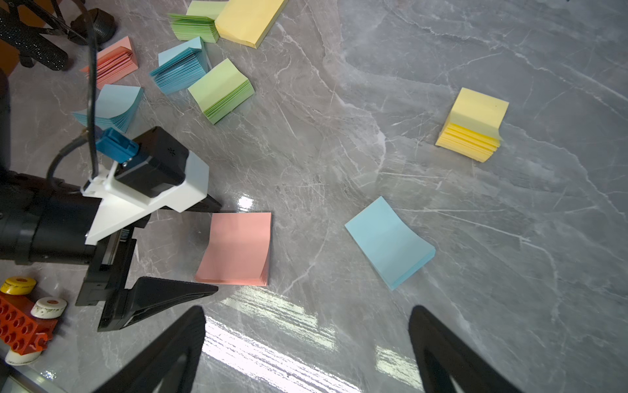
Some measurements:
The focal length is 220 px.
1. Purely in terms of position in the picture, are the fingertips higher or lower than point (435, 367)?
higher
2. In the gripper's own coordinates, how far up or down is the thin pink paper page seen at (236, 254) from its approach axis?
down by 8.9 cm
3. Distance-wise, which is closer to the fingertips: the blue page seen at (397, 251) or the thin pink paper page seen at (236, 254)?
blue page
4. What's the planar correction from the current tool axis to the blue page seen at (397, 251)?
right by 8.9 cm; down by 6.0 cm
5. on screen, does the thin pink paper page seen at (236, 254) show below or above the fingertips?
above
